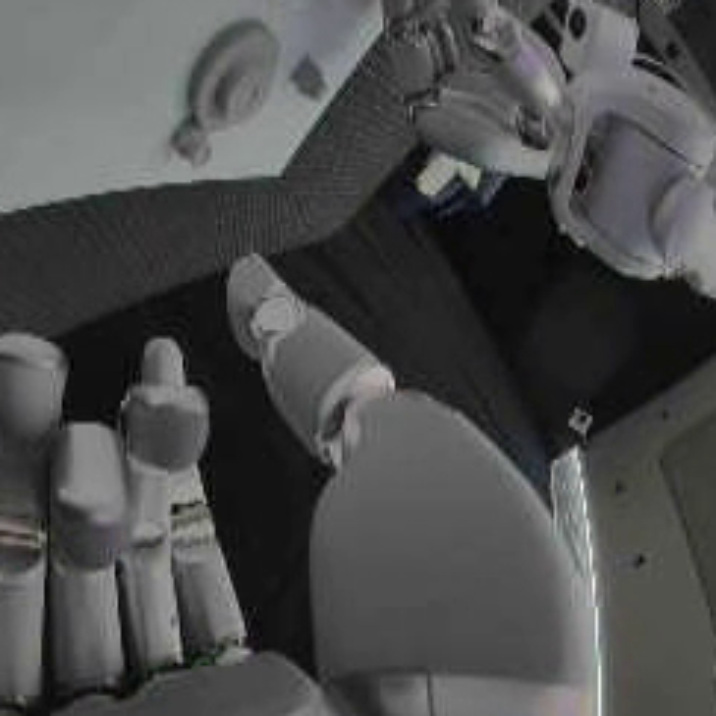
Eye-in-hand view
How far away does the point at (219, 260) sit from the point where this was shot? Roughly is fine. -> 17in.
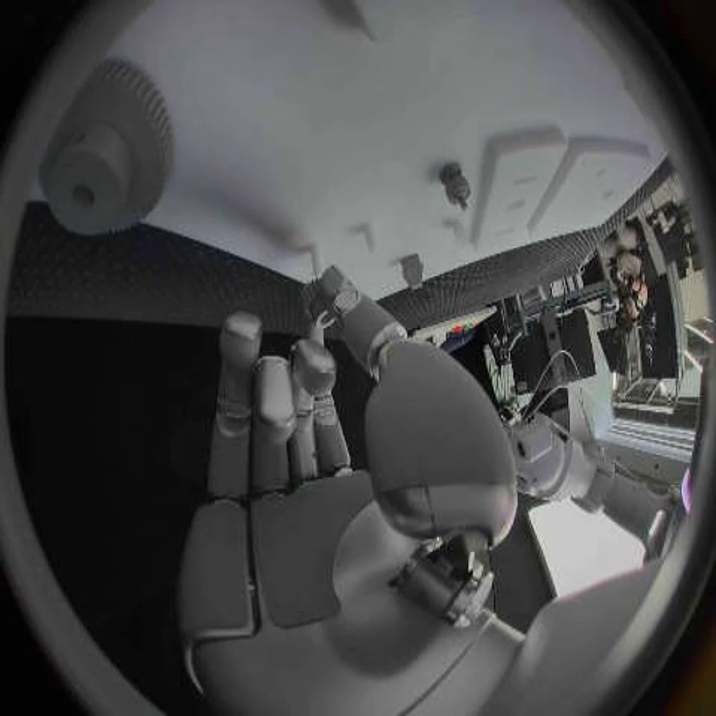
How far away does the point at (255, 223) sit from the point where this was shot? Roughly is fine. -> 4in.
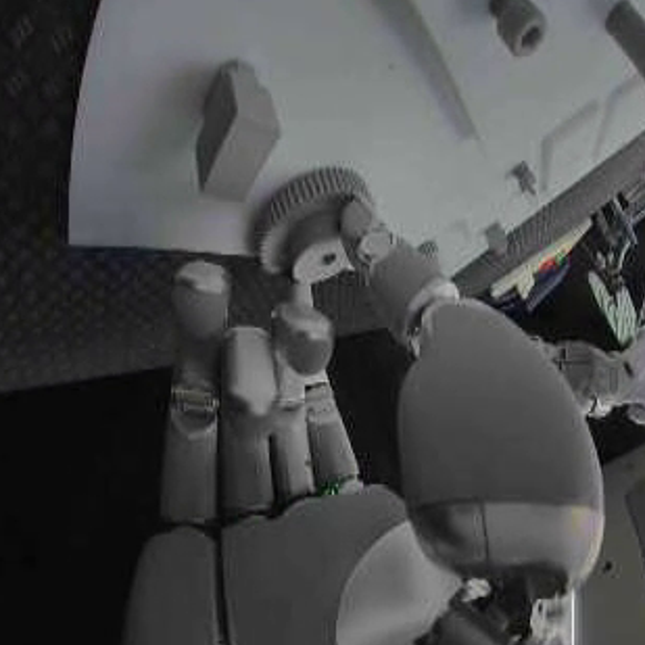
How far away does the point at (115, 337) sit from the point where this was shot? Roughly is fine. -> 6in.
